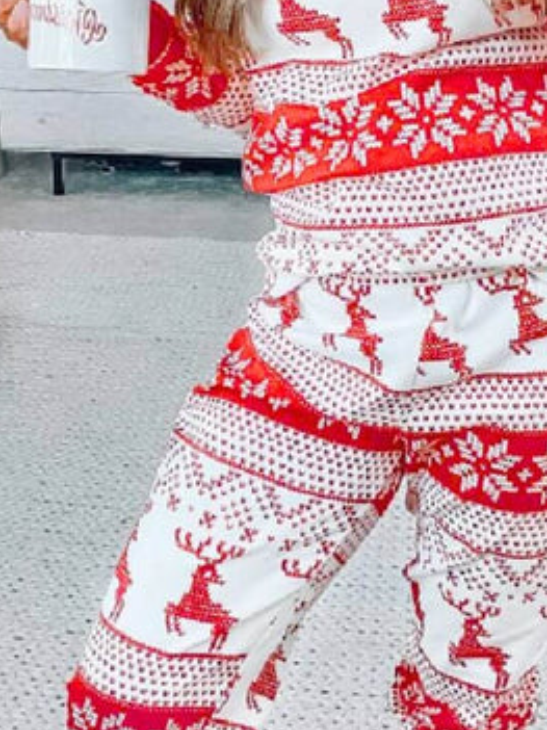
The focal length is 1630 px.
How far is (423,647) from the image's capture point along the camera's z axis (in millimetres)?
1163

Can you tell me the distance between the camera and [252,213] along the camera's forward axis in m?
4.27

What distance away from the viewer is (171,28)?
1.14 m

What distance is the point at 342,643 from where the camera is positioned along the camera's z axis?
205cm

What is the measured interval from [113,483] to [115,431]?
22 cm

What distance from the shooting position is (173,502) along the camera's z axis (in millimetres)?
1079

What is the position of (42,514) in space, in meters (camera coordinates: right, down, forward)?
(-0.34, 0.22, 2.44)

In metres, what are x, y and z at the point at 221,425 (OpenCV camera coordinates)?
(-0.03, 0.04, 1.08)

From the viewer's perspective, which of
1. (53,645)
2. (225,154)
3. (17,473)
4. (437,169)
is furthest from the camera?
(225,154)

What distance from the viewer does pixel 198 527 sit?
3.48ft

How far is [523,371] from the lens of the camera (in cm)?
104

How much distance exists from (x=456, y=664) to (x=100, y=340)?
6.93 feet

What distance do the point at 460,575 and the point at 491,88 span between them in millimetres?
330

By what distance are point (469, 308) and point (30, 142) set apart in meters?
3.53

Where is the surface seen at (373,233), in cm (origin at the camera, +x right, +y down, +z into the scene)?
(6, -8, 101)

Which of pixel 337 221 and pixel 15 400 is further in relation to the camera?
pixel 15 400

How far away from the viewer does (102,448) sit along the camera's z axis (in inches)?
106

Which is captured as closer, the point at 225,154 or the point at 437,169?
the point at 437,169

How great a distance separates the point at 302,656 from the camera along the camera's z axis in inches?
79.4

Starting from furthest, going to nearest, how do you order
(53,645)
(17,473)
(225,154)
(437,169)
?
(225,154) > (17,473) > (53,645) > (437,169)

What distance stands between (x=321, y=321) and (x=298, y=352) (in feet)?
0.09

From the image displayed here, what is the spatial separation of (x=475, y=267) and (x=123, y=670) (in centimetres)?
35

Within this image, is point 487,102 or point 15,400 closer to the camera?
point 487,102
